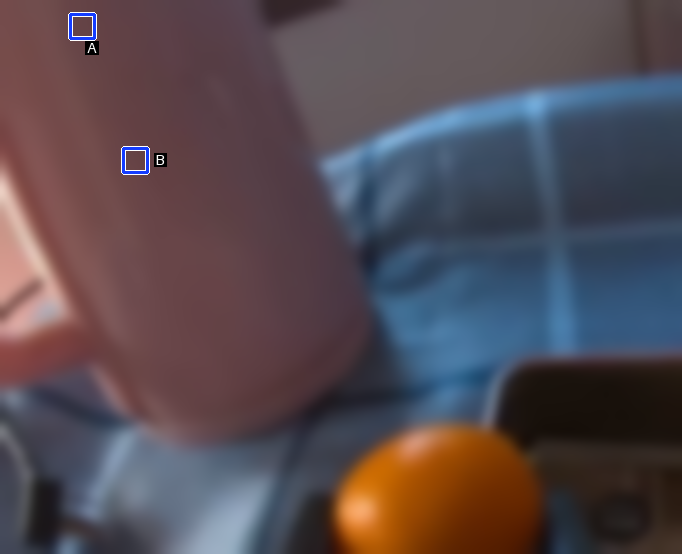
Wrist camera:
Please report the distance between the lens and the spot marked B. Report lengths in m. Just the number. 0.214
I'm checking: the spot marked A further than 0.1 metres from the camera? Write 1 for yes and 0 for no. 1
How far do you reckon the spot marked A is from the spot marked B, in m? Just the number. 0.054
